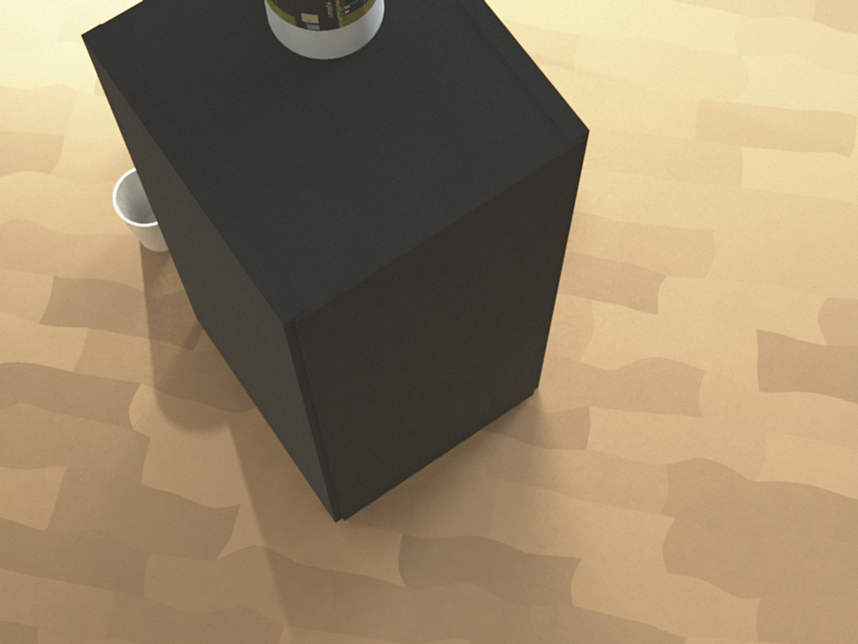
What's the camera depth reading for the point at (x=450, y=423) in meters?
It's roughly 1.59 m from the lens.
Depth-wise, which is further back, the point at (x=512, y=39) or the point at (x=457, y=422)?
The point at (x=457, y=422) lies farther out.
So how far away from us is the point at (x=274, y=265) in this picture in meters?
Looks like 1.10 m.
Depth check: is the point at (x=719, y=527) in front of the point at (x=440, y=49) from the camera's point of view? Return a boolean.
false
